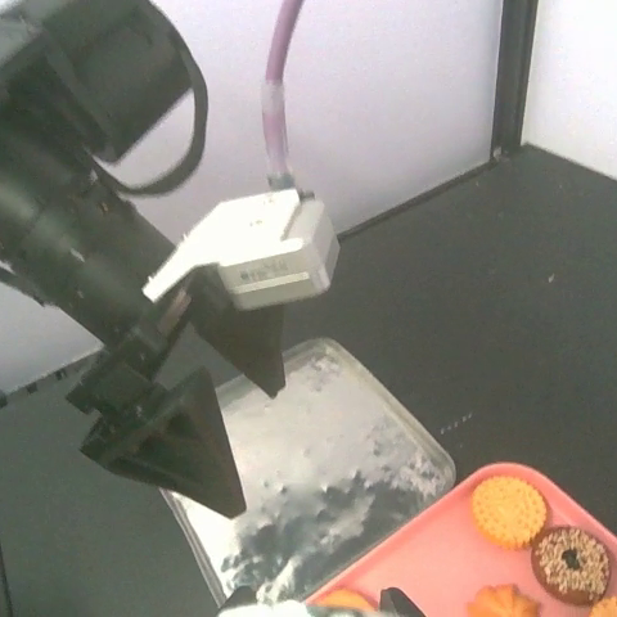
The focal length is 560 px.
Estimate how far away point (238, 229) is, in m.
0.22
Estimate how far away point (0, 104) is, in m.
0.19
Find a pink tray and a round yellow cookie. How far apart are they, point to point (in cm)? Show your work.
Pink tray: pixel (435, 559), depth ≈ 35.3 cm
Round yellow cookie: pixel (507, 501), depth ≈ 36.5 cm
Gap in the image plane ≈ 6.0 cm
Depth gap = 36.5 - 35.3 = 1.2 cm
Straight-line distance = √(gap in the image plane² + depth gap²) = √(6.0² + 1.2²) = 6.1 cm
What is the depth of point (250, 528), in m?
0.39
